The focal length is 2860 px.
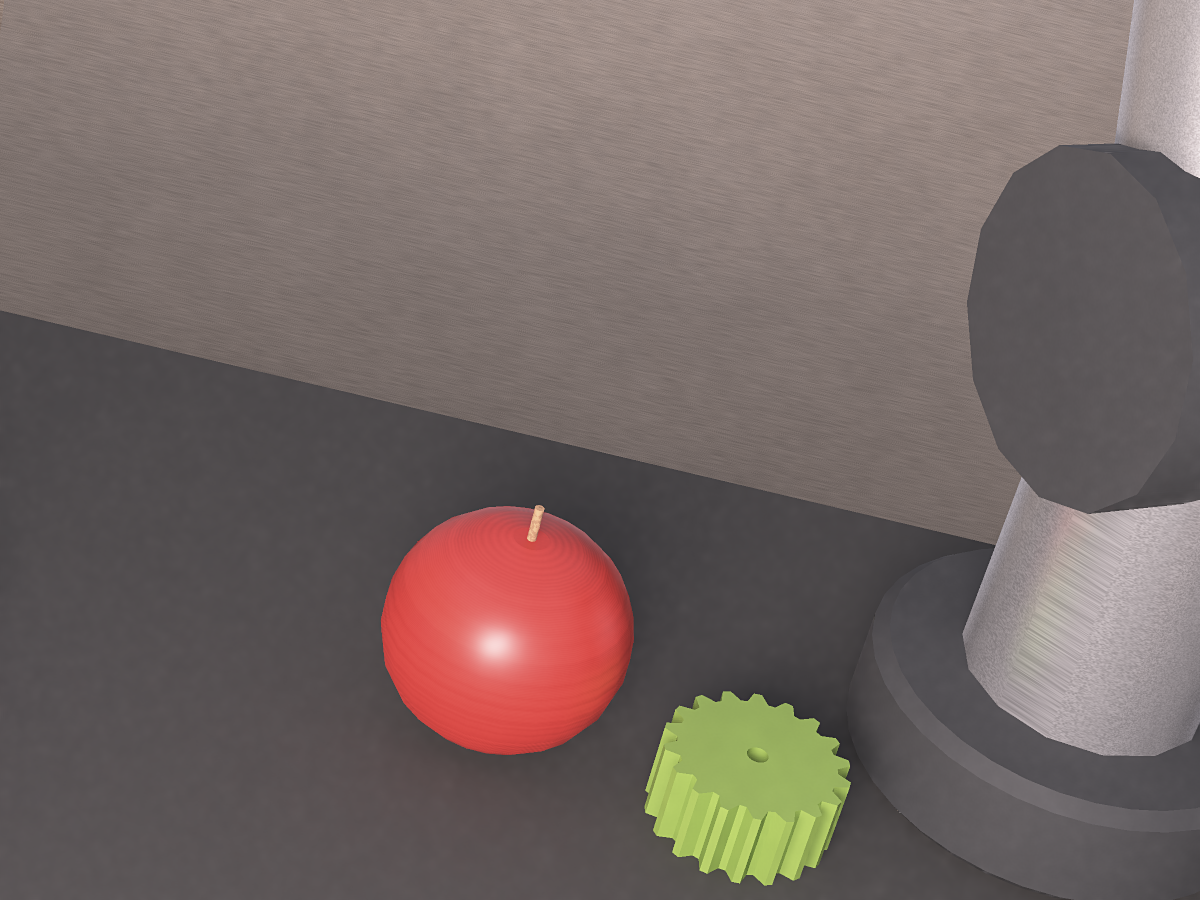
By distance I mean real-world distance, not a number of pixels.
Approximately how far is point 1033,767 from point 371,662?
0.18m

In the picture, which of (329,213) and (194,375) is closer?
(194,375)

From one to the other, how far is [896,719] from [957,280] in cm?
120.3

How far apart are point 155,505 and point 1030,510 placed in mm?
253

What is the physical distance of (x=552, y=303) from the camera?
6.543 feet

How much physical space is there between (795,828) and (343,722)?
125 mm

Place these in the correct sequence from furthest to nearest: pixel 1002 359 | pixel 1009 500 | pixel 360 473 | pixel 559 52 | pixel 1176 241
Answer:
pixel 1009 500, pixel 559 52, pixel 360 473, pixel 1002 359, pixel 1176 241

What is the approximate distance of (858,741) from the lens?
2.631 ft

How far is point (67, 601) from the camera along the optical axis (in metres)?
0.79

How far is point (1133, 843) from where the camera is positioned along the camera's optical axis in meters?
0.76

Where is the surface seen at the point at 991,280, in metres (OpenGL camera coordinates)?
(0.102, 0.044, -0.745)

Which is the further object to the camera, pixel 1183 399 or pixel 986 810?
pixel 986 810

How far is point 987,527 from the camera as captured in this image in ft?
6.78

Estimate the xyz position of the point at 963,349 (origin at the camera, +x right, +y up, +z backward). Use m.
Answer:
(0.253, 0.070, -1.987)

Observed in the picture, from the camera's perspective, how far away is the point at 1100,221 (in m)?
0.70

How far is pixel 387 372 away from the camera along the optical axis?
2037 mm

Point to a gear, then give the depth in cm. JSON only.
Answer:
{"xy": [747, 787], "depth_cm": 75.0}

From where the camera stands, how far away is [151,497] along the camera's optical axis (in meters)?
0.83
